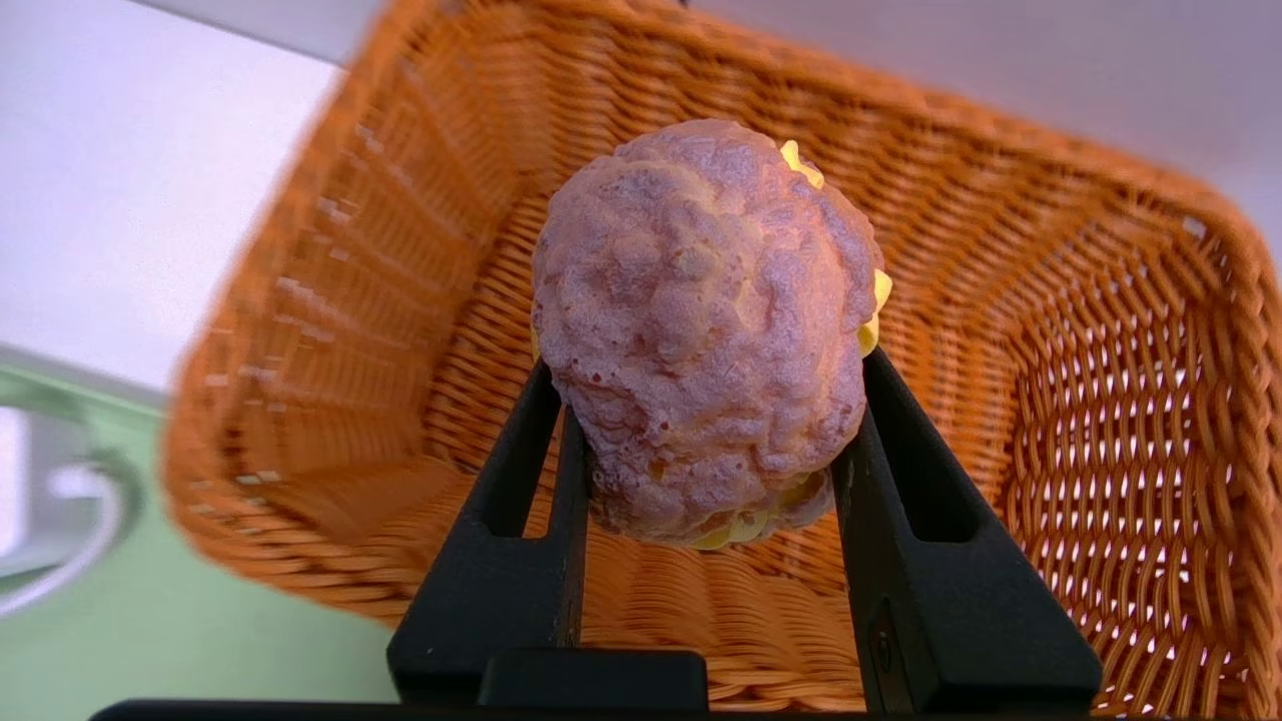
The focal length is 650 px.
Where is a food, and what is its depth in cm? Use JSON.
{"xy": [701, 330], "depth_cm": 7.9}
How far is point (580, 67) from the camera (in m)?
0.230
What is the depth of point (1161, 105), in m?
0.199
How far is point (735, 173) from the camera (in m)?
0.087
